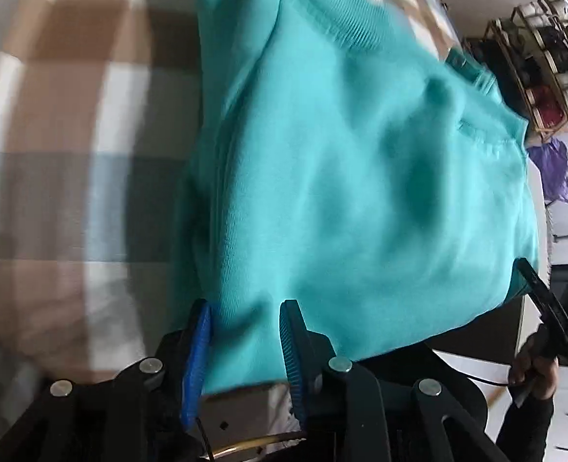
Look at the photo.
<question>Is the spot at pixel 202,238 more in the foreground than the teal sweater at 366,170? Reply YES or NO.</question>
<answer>YES</answer>
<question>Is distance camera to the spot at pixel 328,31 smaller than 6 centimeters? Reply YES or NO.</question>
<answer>NO</answer>
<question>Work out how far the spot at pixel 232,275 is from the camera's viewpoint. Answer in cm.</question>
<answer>~10.7 centimeters</answer>
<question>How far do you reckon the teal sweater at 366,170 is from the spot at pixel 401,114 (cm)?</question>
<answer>~5.6 centimeters</answer>
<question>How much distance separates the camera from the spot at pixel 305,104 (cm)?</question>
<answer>~13.0 centimeters</answer>
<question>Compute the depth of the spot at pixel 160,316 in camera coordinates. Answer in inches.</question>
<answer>~6.1 inches</answer>
